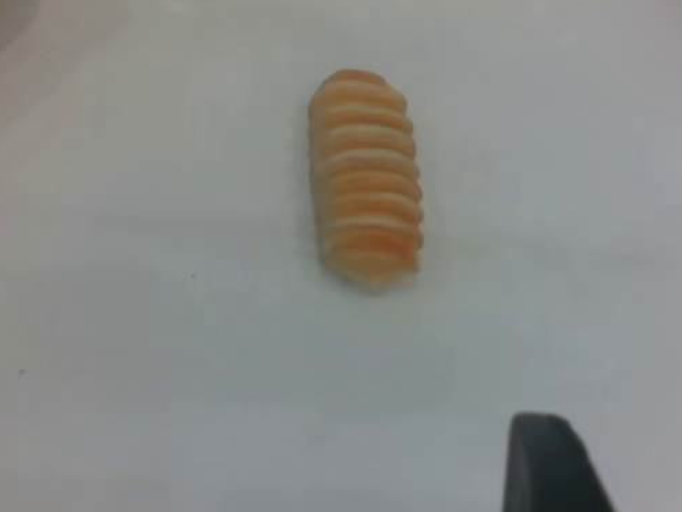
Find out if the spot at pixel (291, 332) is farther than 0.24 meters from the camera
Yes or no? Yes
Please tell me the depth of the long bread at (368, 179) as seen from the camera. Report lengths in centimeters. 46.2 centimeters from the camera.
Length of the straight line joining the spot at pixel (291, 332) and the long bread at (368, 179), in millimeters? That's roughly 95 millimeters.
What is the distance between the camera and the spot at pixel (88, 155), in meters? It's 0.507 meters away.
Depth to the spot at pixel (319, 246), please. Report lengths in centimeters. 48.7 centimeters.
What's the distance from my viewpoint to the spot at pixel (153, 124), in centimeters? Roughly 52.3 centimeters.
